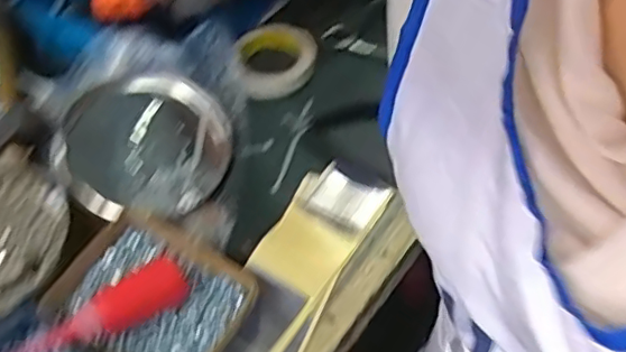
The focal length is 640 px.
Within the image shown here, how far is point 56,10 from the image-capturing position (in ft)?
2.933

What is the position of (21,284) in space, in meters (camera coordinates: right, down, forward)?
(-0.293, 0.109, 0.645)

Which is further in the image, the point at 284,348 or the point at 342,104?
the point at 342,104

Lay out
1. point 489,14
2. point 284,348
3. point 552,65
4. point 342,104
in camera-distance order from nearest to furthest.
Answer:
point 552,65, point 489,14, point 284,348, point 342,104

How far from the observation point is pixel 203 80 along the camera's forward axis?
2.606 ft

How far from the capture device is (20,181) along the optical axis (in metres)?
0.725

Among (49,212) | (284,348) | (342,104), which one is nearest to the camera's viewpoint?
(284,348)

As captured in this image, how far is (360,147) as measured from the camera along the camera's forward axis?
30.22 inches

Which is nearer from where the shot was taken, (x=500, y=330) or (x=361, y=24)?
(x=500, y=330)

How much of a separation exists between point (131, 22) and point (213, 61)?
0.366 feet

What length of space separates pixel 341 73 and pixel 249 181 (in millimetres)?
206

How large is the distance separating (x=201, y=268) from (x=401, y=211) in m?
0.225

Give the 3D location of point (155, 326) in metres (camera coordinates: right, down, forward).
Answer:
(-0.154, 0.147, 0.621)

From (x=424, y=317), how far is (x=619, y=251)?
854mm

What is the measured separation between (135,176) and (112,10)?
22.9 centimetres

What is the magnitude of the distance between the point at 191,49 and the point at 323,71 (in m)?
0.172

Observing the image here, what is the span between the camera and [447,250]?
0.862 ft

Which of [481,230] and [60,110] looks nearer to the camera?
[481,230]

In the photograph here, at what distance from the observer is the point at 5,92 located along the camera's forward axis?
818 millimetres

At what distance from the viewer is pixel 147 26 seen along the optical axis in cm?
79.2

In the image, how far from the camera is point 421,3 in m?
0.261

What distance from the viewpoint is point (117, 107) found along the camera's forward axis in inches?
29.89

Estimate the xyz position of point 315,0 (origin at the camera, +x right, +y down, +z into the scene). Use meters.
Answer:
(0.004, -0.246, 0.912)
